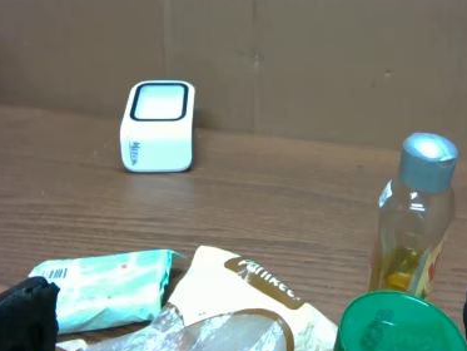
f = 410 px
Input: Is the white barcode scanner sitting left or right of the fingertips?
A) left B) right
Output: A)
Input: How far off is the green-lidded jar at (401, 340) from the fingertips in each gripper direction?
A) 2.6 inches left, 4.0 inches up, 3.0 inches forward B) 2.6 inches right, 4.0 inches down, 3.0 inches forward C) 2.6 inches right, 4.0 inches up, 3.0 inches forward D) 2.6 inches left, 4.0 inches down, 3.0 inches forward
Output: B)
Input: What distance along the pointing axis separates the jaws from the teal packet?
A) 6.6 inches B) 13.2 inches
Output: A)
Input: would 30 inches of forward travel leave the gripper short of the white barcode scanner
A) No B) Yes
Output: A)
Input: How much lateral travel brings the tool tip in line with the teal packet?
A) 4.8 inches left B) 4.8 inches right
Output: A)
